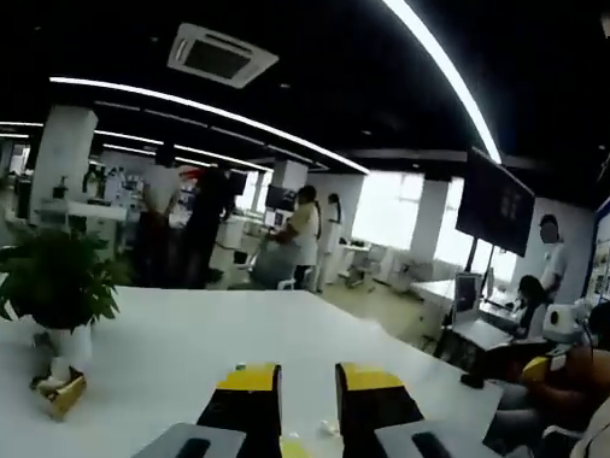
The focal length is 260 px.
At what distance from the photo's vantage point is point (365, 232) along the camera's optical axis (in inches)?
234.50

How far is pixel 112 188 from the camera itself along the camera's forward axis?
420.4cm

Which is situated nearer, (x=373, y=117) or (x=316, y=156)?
(x=373, y=117)

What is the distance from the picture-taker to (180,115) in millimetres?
4534

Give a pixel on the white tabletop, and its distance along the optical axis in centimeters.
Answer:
[171,360], 54.8 centimeters

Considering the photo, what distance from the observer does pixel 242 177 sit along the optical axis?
3.55 m

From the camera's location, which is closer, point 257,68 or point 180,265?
point 257,68

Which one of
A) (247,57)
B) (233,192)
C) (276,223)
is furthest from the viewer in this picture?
(276,223)

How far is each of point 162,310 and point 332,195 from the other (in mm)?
3447

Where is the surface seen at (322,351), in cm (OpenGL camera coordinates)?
(5.9, -41.8, -80.4)

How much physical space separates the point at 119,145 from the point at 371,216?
6397 mm

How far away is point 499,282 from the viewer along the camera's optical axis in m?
3.52

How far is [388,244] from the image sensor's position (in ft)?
17.99

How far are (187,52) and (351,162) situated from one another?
4368mm

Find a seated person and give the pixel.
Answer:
[575, 379]

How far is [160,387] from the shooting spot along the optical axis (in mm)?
435

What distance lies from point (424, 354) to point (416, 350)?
0.05 metres

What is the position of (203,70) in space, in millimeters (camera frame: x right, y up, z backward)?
(-1091, 1722, -2209)

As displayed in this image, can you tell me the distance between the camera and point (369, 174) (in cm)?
618.2
